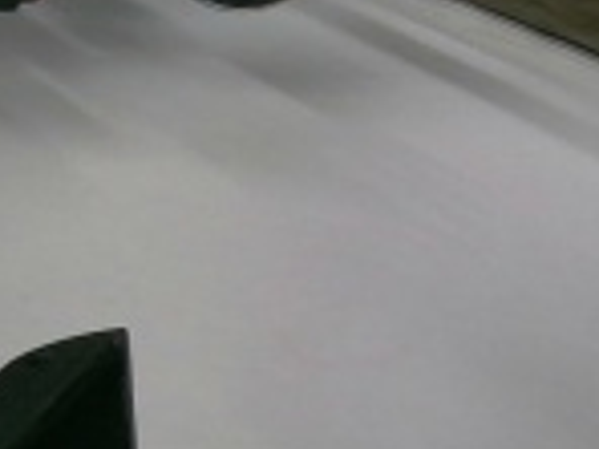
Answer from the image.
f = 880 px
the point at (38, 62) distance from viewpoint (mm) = 291
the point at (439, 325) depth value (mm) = 180
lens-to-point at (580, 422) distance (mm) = 156
